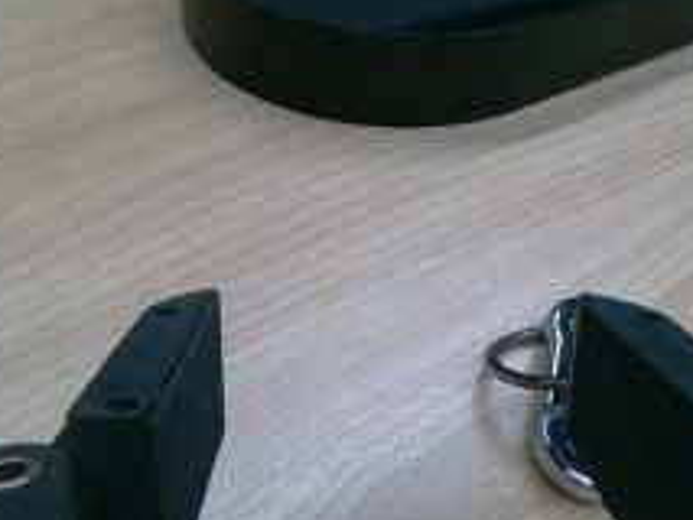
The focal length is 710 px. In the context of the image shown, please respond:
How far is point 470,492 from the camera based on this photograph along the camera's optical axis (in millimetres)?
140

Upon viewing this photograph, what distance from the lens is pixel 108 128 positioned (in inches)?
8.58

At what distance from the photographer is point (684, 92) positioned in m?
0.253

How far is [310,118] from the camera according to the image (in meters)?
0.227

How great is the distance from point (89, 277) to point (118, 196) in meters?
0.031

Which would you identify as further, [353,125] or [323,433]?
[353,125]

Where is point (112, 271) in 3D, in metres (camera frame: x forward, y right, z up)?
(0.176, -0.059, -0.003)

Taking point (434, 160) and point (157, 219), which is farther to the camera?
point (434, 160)

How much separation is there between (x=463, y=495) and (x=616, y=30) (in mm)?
175

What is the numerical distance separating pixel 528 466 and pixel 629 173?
111 mm

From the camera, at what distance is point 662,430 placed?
7.8 cm

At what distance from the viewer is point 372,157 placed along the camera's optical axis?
0.707 ft

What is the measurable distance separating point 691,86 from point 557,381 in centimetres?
15.8

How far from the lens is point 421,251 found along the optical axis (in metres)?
0.188

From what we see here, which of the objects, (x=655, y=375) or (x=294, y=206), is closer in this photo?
(x=655, y=375)

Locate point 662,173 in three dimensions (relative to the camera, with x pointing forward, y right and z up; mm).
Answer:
(218, 96, 26)

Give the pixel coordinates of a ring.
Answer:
(541, 381)

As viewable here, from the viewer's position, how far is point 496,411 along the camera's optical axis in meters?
0.154
